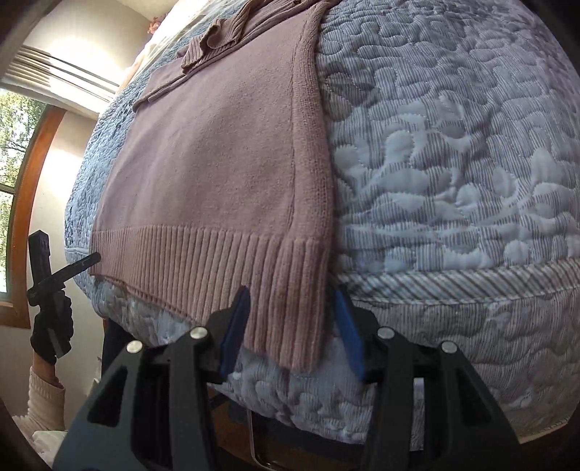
Give the depth of the sweater at pixel (218, 174) relative to the camera. -> 17.1 cm
When you look at this picture and think about how far things are from the camera, which would you say is nearer, the spot at pixel (130, 258) or the spot at pixel (387, 94)? -> The spot at pixel (387, 94)
what depth is the spot at pixel (212, 149) at -> 17.8 cm
In this picture, how far from the camera is the spot at pixel (408, 110)? -> 10.7 cm
